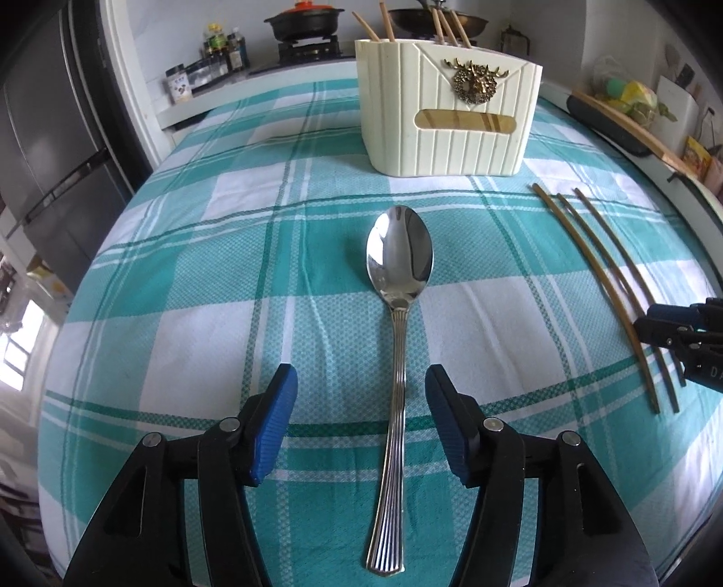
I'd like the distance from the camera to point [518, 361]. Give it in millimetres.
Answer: 131 millimetres
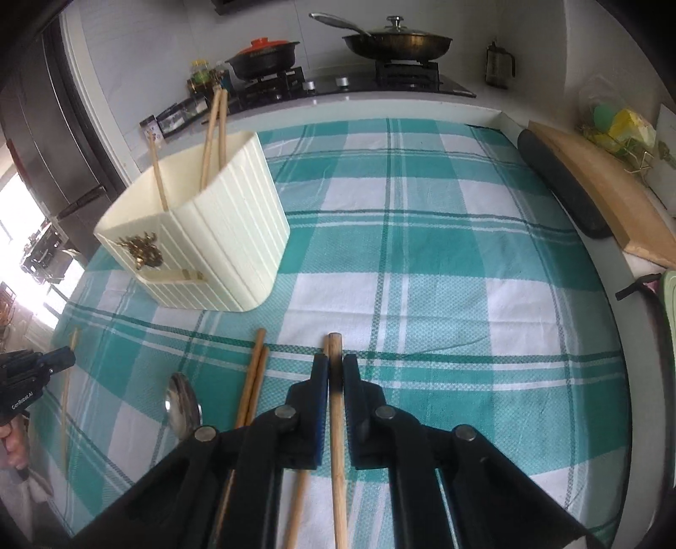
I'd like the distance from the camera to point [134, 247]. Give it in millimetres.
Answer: 166 millimetres
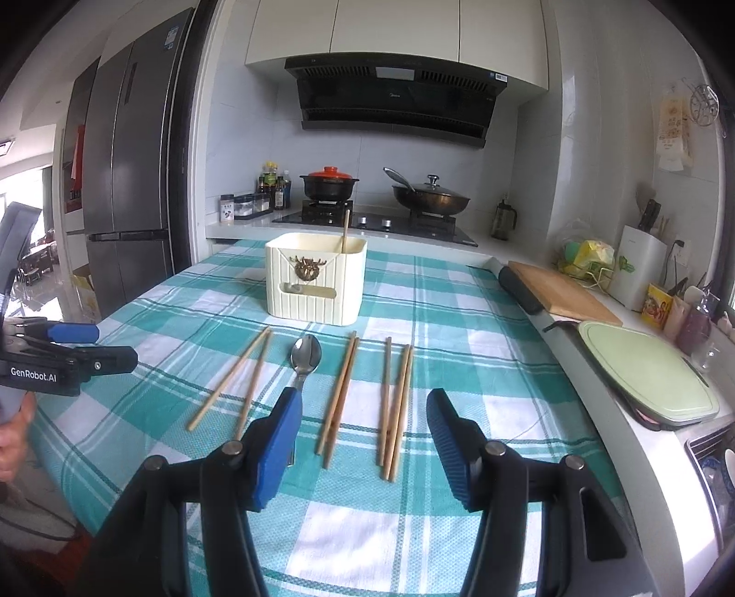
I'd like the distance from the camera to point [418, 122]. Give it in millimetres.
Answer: 1058 millimetres
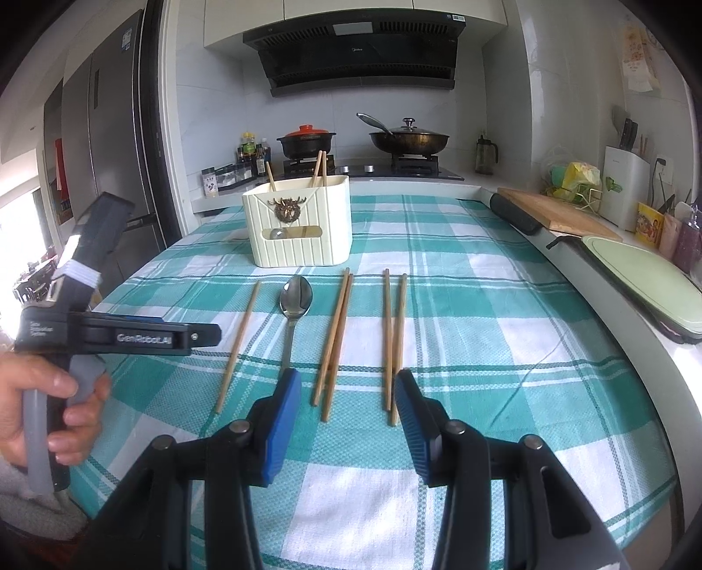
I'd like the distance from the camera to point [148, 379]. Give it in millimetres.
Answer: 230 millimetres
